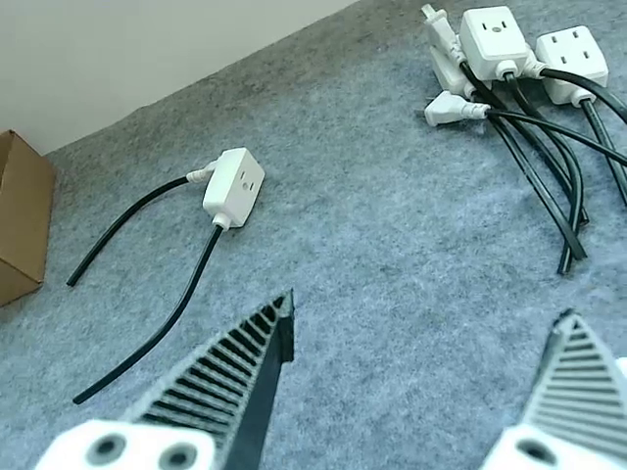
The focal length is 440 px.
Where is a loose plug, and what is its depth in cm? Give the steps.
Location: (445, 108)
Edge pixels: (424, 110), (478, 102)
Apparent size = sqrt((478 - 424)**2 + (110 - 102)**2) = 55 px
Actual size ~ 4.0 cm
Depth = focal length * actual size / apparent size = 440 * 4.0 / 55 = 32.0 cm
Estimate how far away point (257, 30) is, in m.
0.472
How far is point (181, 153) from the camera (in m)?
0.430
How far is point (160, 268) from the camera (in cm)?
33.8
